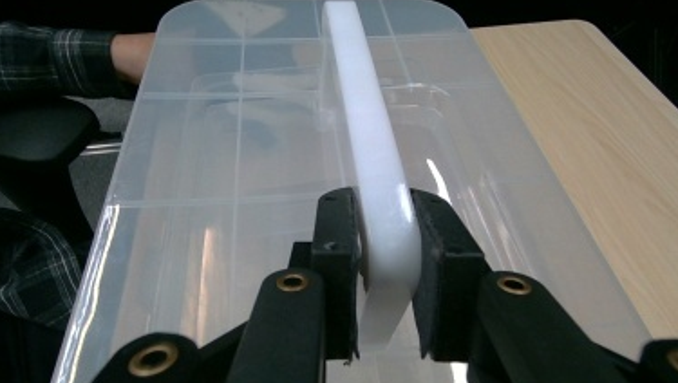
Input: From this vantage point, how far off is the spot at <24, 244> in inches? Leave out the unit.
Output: 16.4
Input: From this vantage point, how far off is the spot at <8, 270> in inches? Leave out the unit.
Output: 15.0
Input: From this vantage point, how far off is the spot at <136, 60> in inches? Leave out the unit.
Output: 15.0
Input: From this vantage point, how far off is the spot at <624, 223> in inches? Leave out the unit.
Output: 14.1
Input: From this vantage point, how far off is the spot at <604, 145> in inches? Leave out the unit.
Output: 16.4
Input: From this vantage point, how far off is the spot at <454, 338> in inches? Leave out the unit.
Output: 3.1
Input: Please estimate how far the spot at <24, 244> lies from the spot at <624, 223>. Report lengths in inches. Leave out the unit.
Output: 23.7
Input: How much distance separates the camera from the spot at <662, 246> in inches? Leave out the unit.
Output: 13.5
